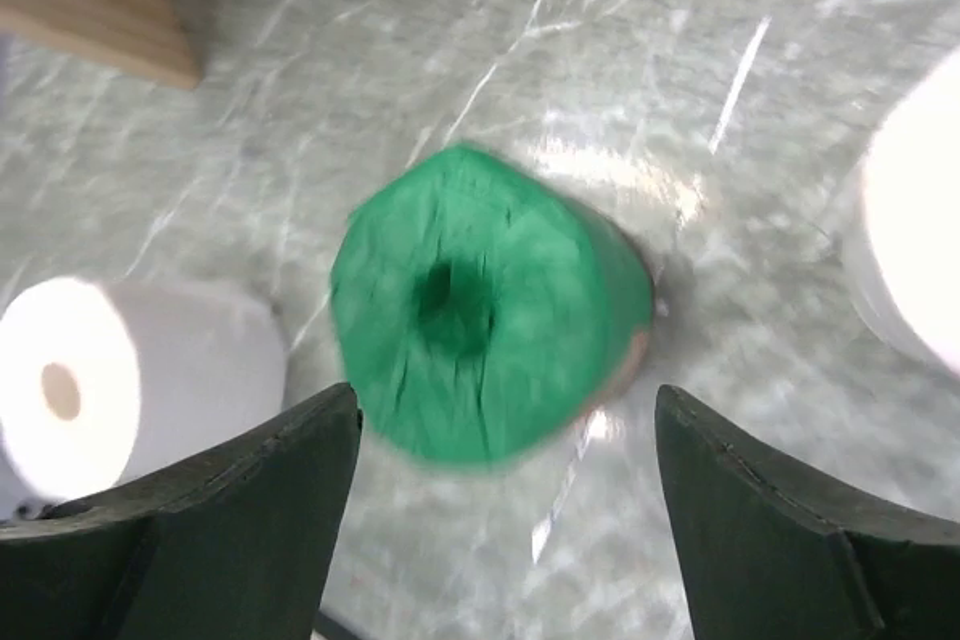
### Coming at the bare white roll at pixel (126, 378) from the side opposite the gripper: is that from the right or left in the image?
Left.

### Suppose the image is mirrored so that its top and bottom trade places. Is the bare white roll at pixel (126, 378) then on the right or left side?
Left.

